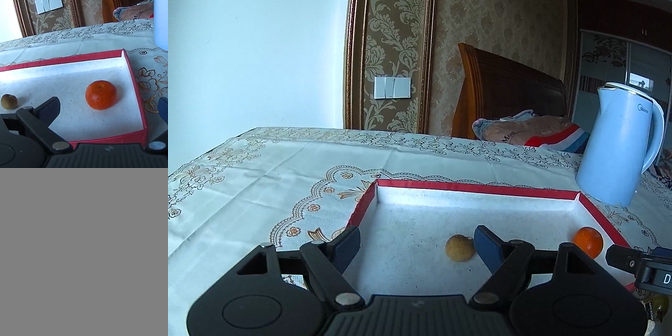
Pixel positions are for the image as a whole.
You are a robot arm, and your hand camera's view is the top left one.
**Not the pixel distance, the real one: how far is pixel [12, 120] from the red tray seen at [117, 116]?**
I'd say 15.1 centimeters.

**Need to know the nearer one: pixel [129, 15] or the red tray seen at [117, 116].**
It's the red tray seen at [117, 116].

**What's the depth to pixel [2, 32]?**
Approximately 87.6 centimeters.

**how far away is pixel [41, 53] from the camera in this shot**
I'd estimate 46.0 centimeters.

